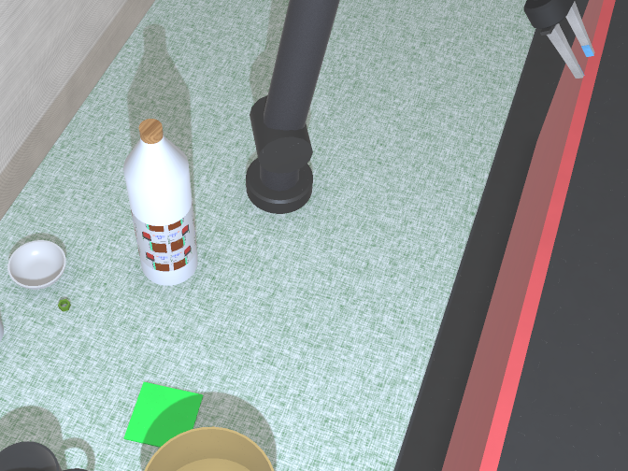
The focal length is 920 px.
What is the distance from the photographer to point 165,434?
1266 mm

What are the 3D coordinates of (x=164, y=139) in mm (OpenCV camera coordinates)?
(-196, -125, 1201)

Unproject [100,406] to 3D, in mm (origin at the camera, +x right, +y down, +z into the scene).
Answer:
(-300, 240, 1289)

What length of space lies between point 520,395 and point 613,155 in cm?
82.9

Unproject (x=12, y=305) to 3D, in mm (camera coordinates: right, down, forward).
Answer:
(-454, 105, 1377)

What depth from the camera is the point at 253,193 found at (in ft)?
4.87

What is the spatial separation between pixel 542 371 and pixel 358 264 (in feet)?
3.03

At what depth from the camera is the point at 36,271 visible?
1409mm

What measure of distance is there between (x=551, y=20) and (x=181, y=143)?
639 millimetres

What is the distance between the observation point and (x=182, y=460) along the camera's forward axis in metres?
1.23

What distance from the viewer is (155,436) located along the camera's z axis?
1.26 meters

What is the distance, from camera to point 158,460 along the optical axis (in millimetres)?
1167

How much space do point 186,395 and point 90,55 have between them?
104.2cm

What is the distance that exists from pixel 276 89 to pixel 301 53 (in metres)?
0.09

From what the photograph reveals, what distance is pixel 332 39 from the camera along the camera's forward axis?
5.732 feet

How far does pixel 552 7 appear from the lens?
4.326 ft

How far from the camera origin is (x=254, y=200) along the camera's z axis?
1494 millimetres

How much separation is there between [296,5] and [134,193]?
33.2cm
